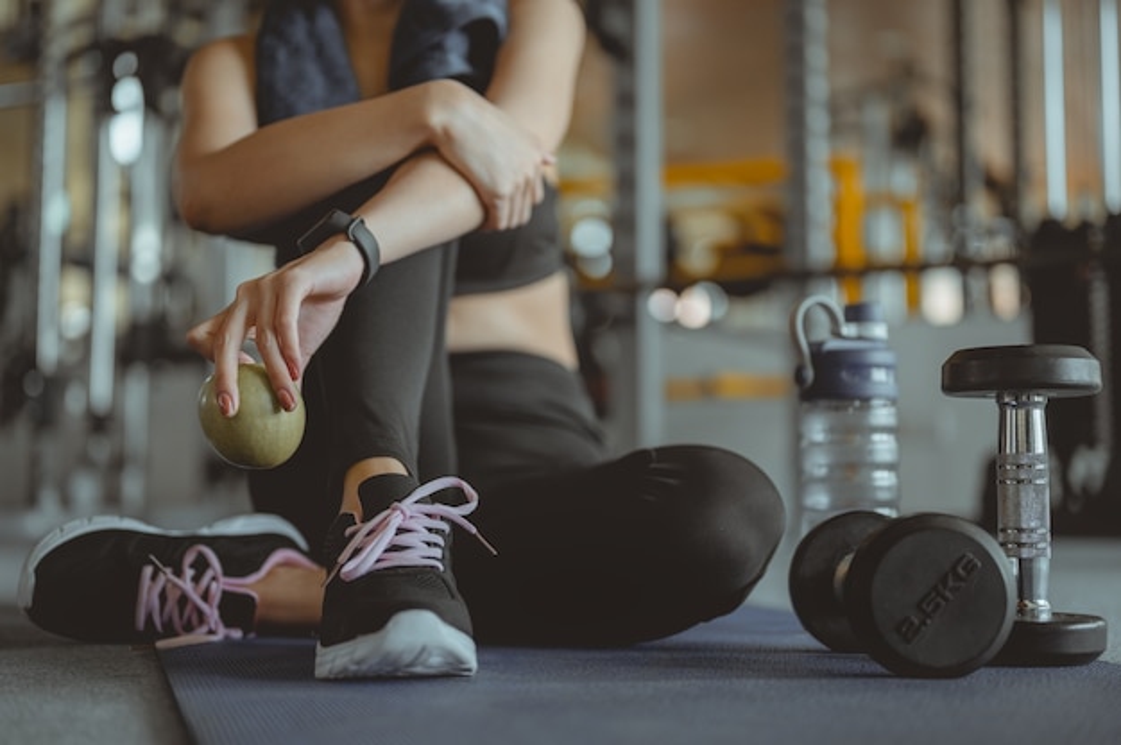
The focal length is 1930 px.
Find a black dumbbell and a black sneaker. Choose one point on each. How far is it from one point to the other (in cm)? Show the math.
Black dumbbell: at (1028, 488), depth ≈ 115.7 cm
Black sneaker: at (154, 579), depth ≈ 130.4 cm
Gap across the image ≈ 56.0 cm
Depth gap = 130.4 − 115.7 = 14.7 cm
Distance = √(gap across the image² + depth gap²) = √(56.0² + 14.7²) = 57.9 cm
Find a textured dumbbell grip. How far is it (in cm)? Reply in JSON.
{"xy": [1025, 498], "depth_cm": 115.7}
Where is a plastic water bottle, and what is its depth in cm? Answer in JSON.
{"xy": [846, 414], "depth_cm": 177.1}
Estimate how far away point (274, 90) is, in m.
1.360
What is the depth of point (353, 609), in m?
1.079
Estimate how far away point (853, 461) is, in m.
1.802
